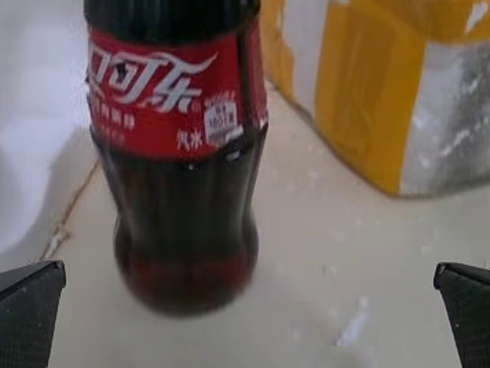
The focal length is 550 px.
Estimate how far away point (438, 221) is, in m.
0.243
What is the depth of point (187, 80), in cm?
14.9
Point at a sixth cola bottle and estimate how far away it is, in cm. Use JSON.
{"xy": [172, 2], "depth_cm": 13.7}
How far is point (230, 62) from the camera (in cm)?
15.0
